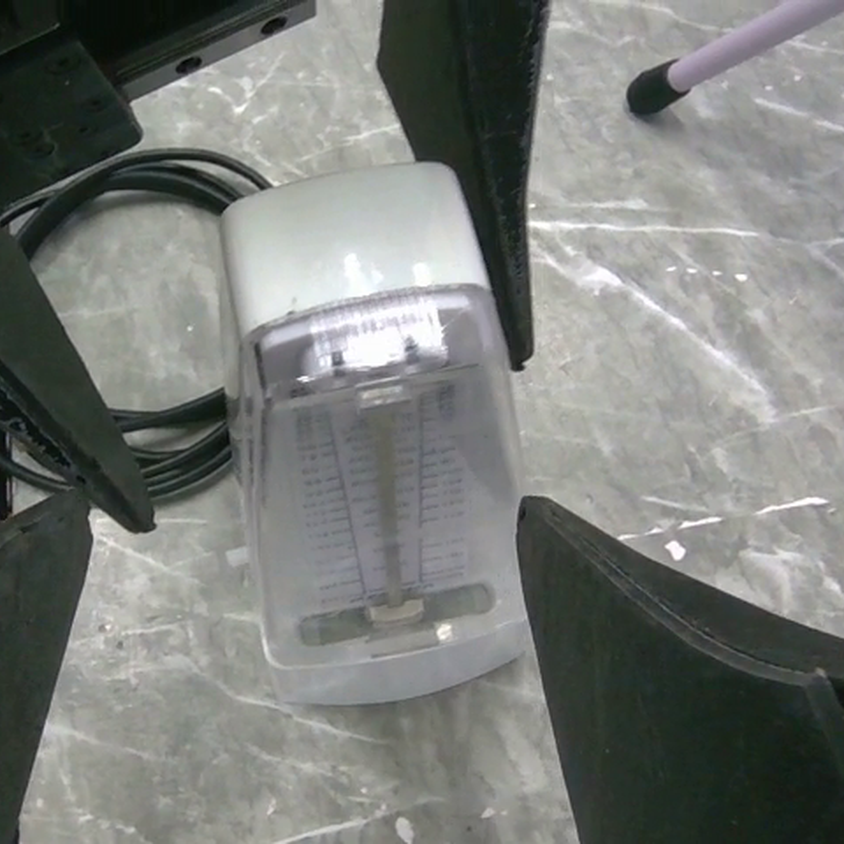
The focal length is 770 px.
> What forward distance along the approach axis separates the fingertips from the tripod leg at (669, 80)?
approx. 25.4 cm
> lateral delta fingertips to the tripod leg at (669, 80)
right by 15.8 cm
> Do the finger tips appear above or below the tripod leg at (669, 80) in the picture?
below
